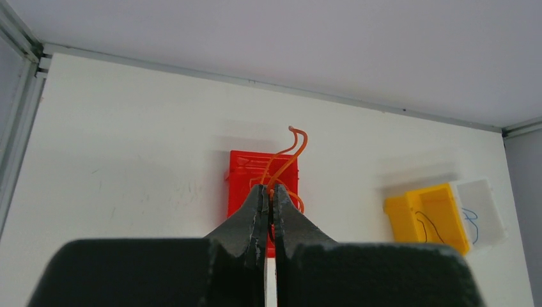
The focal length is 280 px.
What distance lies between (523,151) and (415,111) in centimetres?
37.2

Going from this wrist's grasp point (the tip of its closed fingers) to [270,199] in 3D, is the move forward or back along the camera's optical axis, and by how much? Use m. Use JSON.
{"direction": "back", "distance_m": 0.030}

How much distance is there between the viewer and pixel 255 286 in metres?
0.059

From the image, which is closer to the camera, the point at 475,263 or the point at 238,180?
the point at 238,180

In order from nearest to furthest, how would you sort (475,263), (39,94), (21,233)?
1. (21,233)
2. (39,94)
3. (475,263)

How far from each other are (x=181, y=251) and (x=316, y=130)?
0.596 m

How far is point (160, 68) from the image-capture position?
21.77 inches

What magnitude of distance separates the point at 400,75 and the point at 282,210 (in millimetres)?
571

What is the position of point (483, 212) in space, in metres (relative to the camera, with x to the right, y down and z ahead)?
(0.483, 0.129, 0.620)

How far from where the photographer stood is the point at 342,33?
462 mm

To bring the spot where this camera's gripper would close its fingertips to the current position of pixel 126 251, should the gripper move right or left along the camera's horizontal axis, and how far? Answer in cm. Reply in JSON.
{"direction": "left", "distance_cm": 1.6}

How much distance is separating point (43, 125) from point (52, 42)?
0.537 ft

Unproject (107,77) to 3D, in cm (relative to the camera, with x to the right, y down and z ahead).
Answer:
(-31.1, -14.8, 51.7)

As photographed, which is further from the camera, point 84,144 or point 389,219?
point 389,219

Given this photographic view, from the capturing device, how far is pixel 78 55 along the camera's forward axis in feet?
1.691

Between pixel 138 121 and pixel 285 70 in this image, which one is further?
pixel 285 70

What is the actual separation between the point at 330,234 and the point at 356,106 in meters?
0.308

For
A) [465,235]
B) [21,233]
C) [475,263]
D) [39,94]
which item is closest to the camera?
[21,233]

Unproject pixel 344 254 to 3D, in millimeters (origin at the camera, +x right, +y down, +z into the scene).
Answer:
(8, 12, 32)

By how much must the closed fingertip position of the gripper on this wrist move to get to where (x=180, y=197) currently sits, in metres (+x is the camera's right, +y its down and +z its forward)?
(-0.165, 0.058, 0.349)

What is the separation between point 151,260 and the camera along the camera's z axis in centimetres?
3.2

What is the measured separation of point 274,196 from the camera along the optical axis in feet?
0.403

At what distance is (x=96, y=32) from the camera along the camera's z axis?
48.2cm

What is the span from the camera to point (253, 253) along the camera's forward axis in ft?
0.203

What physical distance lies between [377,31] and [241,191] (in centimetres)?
35.6

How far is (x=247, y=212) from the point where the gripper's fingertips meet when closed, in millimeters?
50

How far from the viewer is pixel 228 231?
82mm
